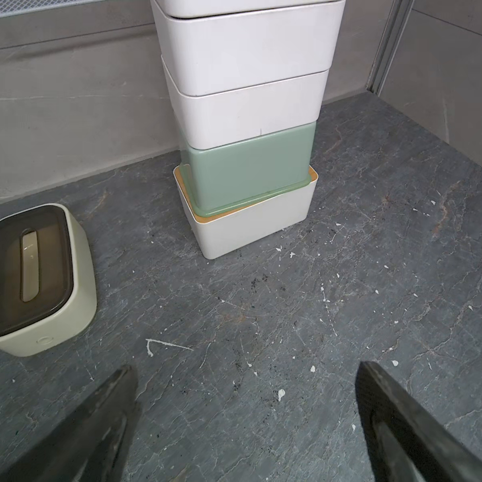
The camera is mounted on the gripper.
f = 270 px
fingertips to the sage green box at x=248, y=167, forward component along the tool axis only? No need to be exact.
292 mm
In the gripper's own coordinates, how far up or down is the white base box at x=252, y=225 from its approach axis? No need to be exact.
Down by 103 mm
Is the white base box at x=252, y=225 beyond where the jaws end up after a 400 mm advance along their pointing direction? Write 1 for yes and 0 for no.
0
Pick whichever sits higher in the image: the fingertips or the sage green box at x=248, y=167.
The sage green box at x=248, y=167
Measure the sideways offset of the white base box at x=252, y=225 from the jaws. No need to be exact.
Right by 5 mm
